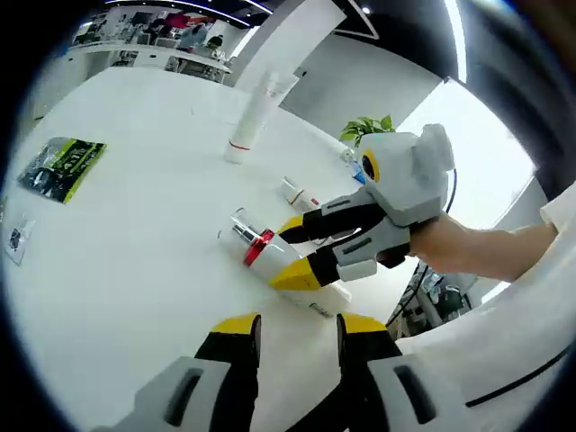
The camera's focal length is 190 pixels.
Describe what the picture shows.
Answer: A hand-held gripper with yellow-tipped fingers reaches for a pale cylindrical container in an indoor space, with a few other items lying or standing nearby.
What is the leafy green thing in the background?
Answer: It is a plant.
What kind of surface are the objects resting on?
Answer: They are resting on a smooth white tabletop.
Estimate how far from the lens the tall white tube at (253, 112) is. Tell me briefly.
Answer: It's 0.257 m away.
If I'm looking through this camera, how far away is the white bottle at (268, 259)? Tell me briefly.
Answer: It's 0.183 m away.
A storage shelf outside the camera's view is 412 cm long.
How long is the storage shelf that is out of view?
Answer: The storage shelf is 412 cm long.
